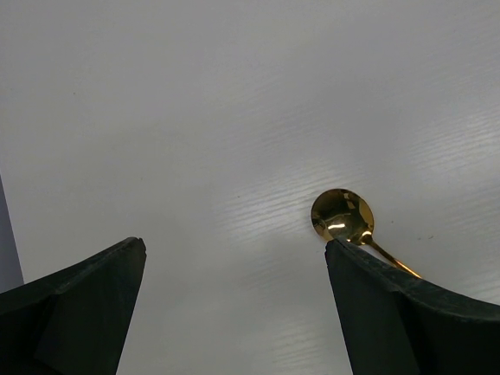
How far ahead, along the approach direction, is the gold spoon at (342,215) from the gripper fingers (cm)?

5.6

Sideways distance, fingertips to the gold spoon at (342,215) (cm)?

right: 7.0

